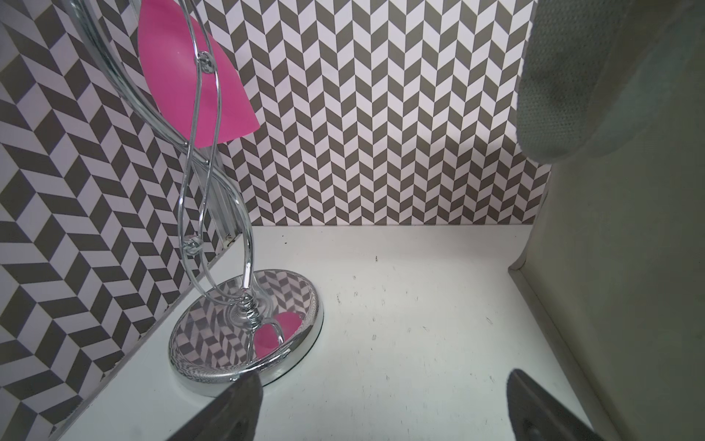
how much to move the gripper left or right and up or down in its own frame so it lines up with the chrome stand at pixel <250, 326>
left by 127 mm, then down by 129 mm
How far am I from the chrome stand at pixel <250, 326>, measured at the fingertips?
227 mm
